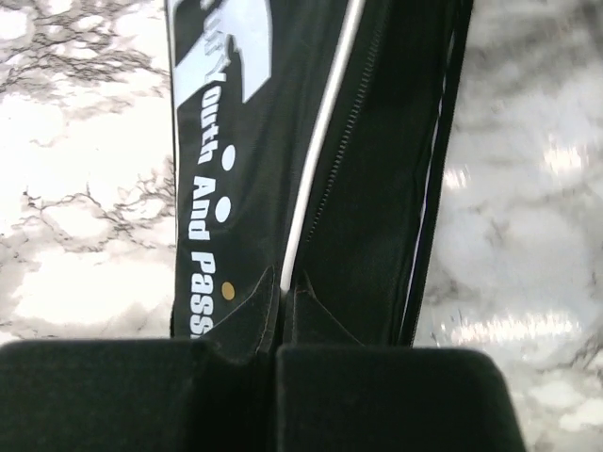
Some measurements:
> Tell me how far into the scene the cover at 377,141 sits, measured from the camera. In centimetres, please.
24.9 cm, roughly.
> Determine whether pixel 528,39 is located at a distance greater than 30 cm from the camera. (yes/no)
No.
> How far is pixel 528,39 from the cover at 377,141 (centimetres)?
Close to 10.4 cm.
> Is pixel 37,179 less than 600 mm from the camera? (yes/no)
Yes.
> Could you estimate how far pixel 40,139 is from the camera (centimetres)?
That's 27.0 cm.
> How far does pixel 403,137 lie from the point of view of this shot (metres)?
Pixel 403,137 sits about 0.247 m away.
